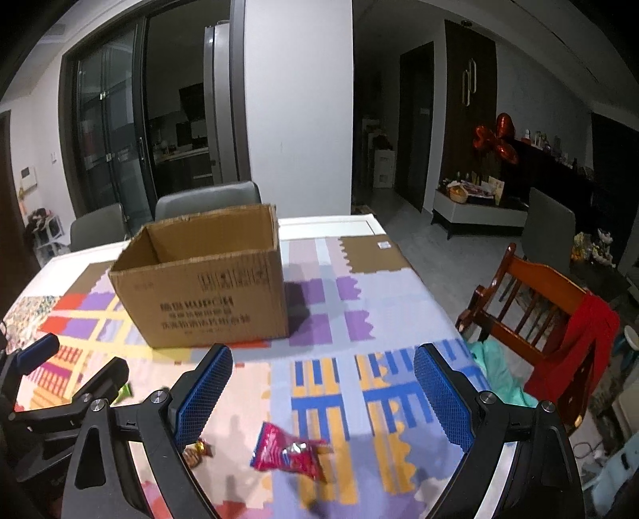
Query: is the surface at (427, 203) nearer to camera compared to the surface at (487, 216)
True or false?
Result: False
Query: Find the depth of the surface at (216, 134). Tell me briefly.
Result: Depth: 1.33 metres.
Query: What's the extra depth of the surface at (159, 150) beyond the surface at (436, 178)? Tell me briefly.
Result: 0.59 metres, approximately.
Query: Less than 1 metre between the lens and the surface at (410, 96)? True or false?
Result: False
